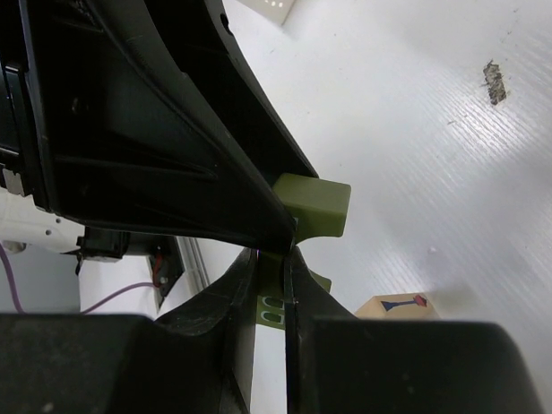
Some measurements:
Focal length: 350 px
farther from camera: the spot at (462, 18) than the spot at (530, 367)? Reply YES or NO. -> YES
How far is it from the spot at (293, 172) over to the spot at (493, 194) (centimeters)? -> 15.4 centimeters
i need the depth for the spot at (293, 172)
Give it in centimeters. -> 15.1 centimeters
Am I right that the spot at (493, 194) is closer to the camera than the spot at (547, 324), or not? Reply YES or NO. -> NO
For the log: distance between the spot at (530, 367) and the spot at (213, 245) (centimeters)? -> 37.5 centimeters
Give me the range from the camera to the spot at (423, 28). Give it in centimeters. -> 27.8 centimeters
How far does the spot at (213, 245) lie from the point of view of this shot (centimeters)? -> 48.8 centimeters
